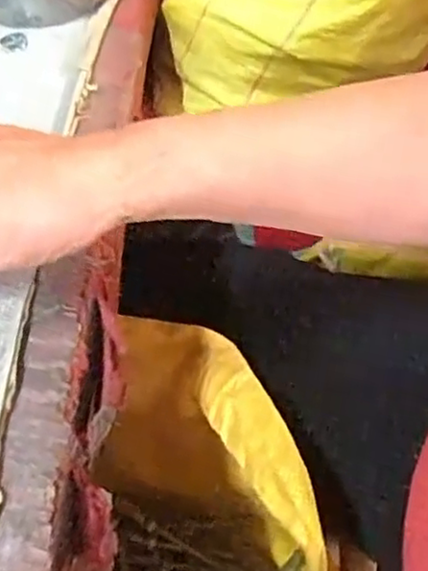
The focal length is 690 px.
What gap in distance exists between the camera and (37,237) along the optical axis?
29.7 cm

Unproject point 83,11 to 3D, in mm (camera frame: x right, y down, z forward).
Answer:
(-98, -204, 493)

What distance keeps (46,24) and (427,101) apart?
0.952 feet

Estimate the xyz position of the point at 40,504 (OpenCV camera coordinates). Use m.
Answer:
(-0.075, 0.094, 0.302)

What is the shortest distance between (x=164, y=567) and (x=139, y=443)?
10.4 centimetres

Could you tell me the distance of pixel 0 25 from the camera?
477 millimetres

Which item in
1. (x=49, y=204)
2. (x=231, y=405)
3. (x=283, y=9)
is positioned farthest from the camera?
(x=283, y=9)

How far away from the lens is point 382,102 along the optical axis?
1.056ft

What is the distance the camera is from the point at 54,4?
0.481m

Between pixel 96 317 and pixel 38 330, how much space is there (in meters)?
0.032

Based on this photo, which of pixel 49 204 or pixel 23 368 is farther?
pixel 23 368

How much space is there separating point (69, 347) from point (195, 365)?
0.183 metres

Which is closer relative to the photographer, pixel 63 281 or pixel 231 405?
pixel 63 281

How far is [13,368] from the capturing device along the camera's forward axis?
1.096 ft

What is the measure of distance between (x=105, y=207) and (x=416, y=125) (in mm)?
149

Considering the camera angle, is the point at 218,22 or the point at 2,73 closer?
the point at 2,73

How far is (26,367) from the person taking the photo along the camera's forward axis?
1.111 ft

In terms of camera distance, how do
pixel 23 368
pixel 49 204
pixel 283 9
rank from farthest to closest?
1. pixel 283 9
2. pixel 23 368
3. pixel 49 204

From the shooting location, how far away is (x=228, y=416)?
1.466 ft

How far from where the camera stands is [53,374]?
33.6cm

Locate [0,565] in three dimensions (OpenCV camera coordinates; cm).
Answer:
(-8.9, 11.5, 28.9)

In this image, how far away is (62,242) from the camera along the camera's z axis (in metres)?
0.300

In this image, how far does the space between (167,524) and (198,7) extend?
437 mm
